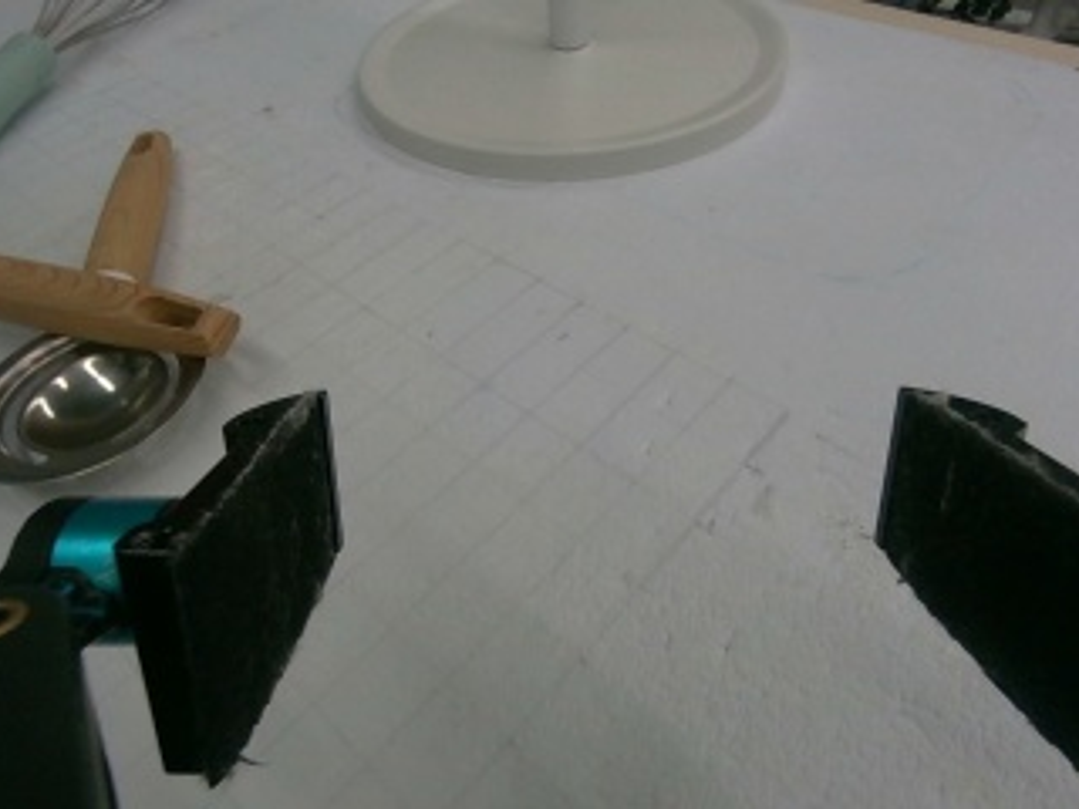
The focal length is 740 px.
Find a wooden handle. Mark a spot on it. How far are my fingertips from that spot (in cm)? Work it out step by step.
Where the fingertips would meet: at (591, 445), depth ≈ 11.2 cm
Wooden handle: at (99, 308), depth ≈ 22.1 cm
Ahead = object depth − fingertip depth = 22.1 − 11.2 = 10.9 cm
Right of the fingertips ≈ -14.1 cm
Down from the fingertips ≈ -3.5 cm
Straight-line distance = √(ahead² + right² + down²) = √(10.9² + (-14.1)² + (-3.5)²) = 18.2 cm
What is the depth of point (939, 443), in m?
0.09
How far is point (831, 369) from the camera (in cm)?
22.2
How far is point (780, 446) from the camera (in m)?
0.20
